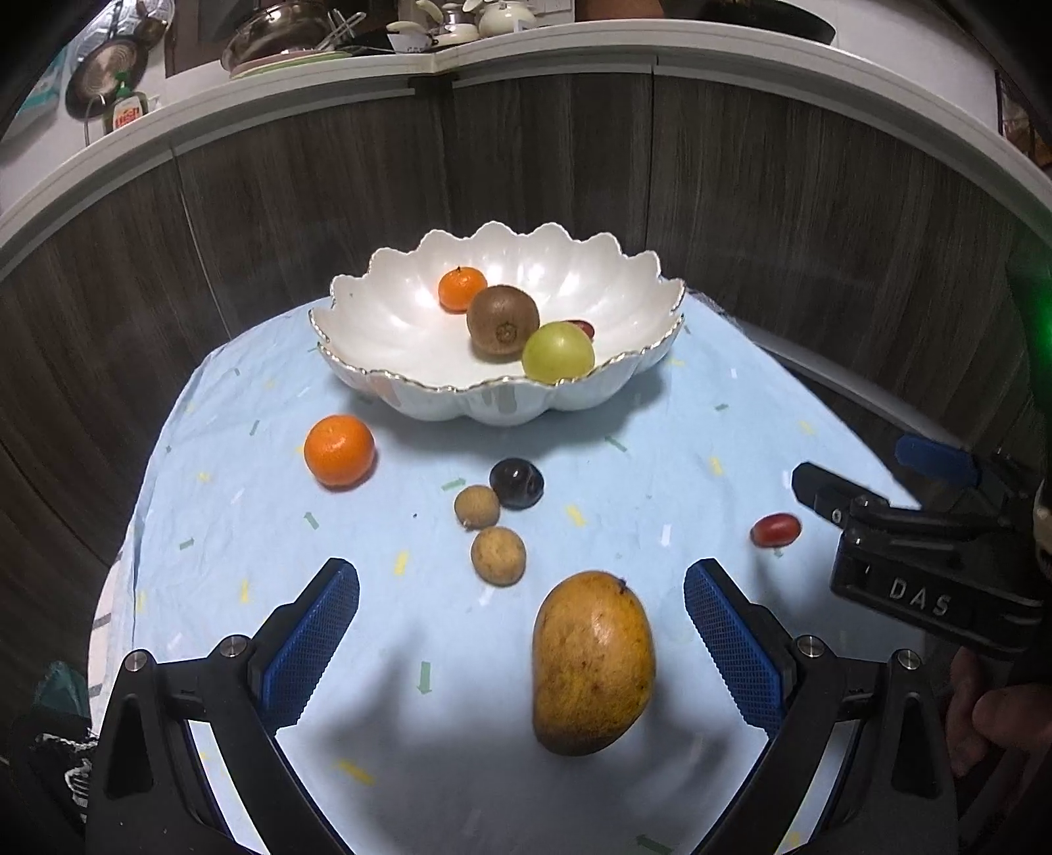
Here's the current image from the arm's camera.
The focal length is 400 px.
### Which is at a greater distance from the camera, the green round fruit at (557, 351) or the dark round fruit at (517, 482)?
The green round fruit is farther.

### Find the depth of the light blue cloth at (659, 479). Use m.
Somewhere near 0.225m.

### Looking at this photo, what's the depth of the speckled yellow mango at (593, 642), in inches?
Looks like 5.2in.

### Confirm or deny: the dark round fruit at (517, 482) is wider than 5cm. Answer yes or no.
no

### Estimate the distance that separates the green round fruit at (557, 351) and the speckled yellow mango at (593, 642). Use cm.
They're about 17.1cm apart.

